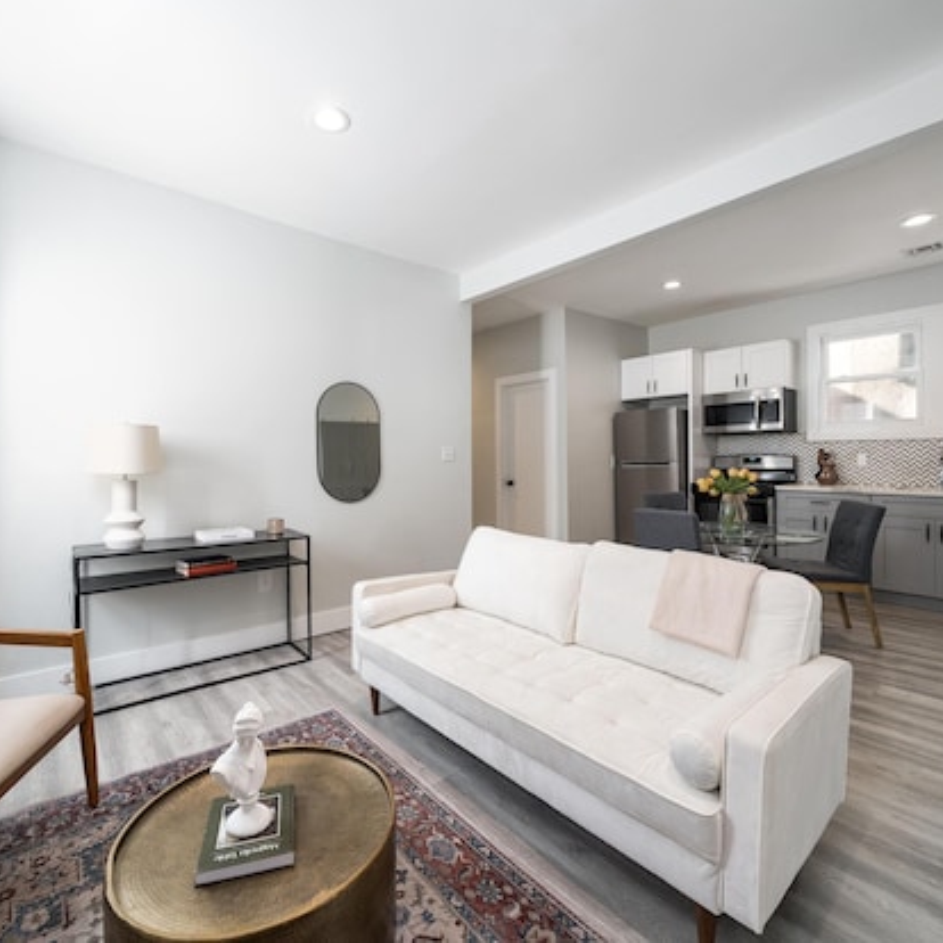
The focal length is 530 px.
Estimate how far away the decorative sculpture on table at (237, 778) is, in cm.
111.0
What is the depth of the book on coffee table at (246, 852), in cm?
105.2
